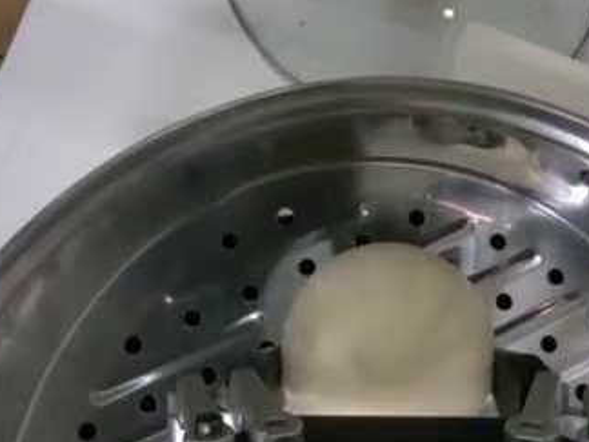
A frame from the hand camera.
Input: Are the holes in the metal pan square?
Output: No, they're round.
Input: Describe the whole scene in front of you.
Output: A shiny metal steamer with round holes and raised ridges sits on a white surface, and a smooth, pale, rounded item that looks like a bun is near my gripper at the bottom of the view. Part of a clear glass lid or dish with a rim is visible at the top.
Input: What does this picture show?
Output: It shows a pale, rounded, bun-like item by my gripper over a perforated metal steamer, with a clear glass piece on the white surface behind it.
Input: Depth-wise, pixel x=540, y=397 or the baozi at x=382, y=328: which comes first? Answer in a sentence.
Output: It looks like pixel x=540, y=397 is nearer.
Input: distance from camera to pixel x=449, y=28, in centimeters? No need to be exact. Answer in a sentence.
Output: Its depth is about 41 centimeters.
